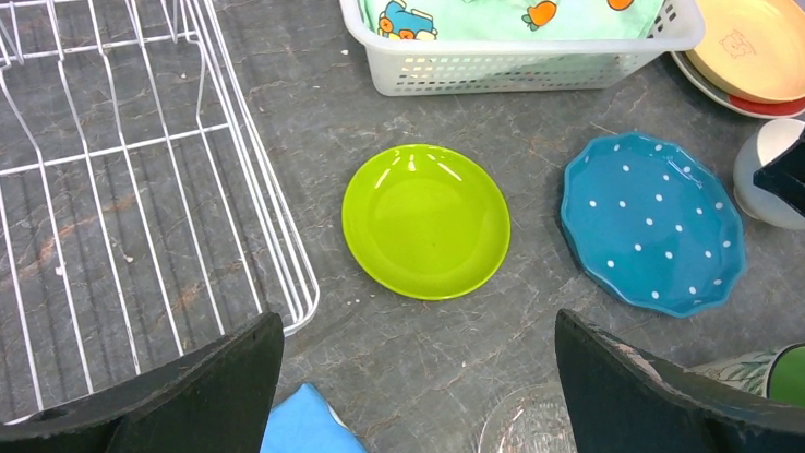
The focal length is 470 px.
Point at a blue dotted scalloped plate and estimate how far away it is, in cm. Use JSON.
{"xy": [648, 212], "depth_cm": 47.4}
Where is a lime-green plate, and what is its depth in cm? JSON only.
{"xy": [423, 206], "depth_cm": 43.2}
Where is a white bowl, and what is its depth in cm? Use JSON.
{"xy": [777, 135], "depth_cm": 47.7}
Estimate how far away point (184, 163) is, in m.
0.410
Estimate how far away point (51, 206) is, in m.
0.373
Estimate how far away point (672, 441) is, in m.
0.079
